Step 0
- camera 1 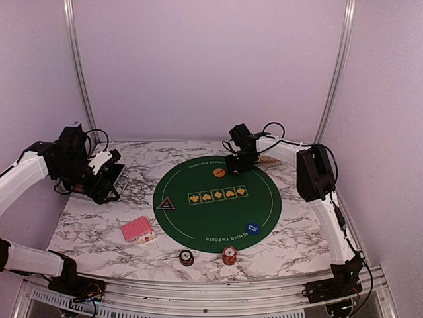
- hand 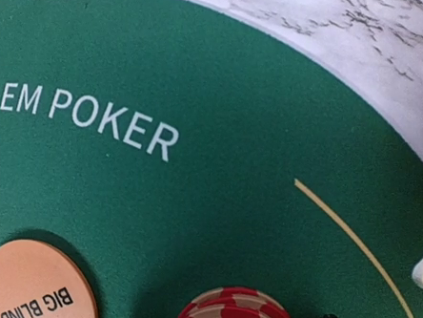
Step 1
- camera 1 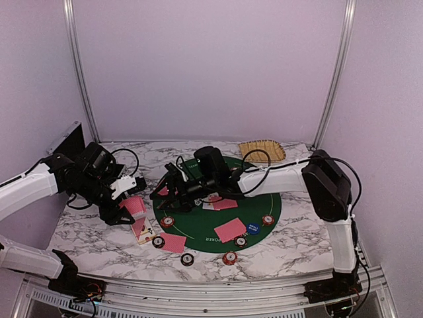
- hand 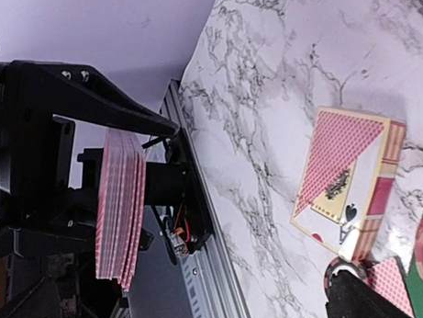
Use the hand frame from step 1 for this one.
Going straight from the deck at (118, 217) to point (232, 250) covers 242 millimetres.
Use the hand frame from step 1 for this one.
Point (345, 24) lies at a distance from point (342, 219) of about 147 millimetres.
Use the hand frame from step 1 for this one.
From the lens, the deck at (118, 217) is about 118 millimetres away.
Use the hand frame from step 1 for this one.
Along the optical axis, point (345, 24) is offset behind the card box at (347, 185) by 30 millimetres.
